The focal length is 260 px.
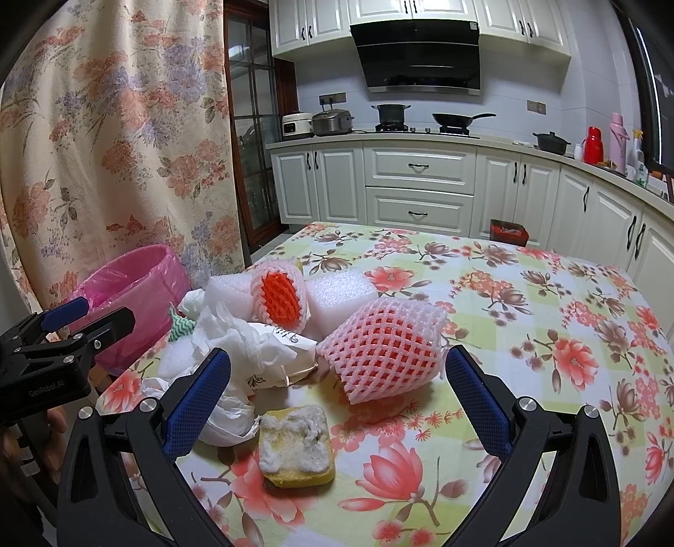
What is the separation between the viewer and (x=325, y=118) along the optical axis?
165.7 centimetres

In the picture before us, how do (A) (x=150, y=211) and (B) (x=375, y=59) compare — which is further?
(B) (x=375, y=59)

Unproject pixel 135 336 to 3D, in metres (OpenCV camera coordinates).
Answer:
(-0.297, 0.086, 0.288)

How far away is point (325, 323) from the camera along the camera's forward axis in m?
0.27

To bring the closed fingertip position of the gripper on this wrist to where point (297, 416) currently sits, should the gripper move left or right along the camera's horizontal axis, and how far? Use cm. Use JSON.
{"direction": "left", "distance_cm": 3.3}

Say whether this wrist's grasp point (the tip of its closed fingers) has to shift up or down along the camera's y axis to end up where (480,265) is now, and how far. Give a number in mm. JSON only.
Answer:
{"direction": "up", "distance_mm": 58}

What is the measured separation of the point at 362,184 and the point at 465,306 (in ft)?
5.11

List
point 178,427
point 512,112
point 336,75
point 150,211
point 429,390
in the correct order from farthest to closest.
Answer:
1. point 336,75
2. point 512,112
3. point 150,211
4. point 429,390
5. point 178,427

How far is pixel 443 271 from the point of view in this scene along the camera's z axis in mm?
390

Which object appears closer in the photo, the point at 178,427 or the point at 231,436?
the point at 178,427

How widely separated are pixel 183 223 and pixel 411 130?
151.8 centimetres

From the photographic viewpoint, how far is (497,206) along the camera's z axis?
4.556ft

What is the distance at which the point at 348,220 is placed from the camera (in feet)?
6.24

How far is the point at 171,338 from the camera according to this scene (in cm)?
26.9

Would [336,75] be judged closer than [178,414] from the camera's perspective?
No

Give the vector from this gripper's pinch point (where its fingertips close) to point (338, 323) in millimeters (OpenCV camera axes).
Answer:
(-2, 11, 140)

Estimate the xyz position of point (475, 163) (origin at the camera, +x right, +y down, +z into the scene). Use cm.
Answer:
(84.1, -70.4, 132.2)

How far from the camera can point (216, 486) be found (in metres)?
0.15

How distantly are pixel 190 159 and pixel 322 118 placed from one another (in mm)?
1468

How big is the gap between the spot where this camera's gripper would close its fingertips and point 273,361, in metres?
0.09

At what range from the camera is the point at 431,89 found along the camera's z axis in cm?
152.8

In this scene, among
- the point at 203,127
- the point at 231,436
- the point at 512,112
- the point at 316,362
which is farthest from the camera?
the point at 512,112

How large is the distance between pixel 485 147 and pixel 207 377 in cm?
170.5

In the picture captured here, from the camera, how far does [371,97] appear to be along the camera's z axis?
1.79m

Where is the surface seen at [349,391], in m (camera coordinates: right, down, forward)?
(0.008, 0.088, 0.188)

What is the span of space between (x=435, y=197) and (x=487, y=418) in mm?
1686

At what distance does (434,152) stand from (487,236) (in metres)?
0.65
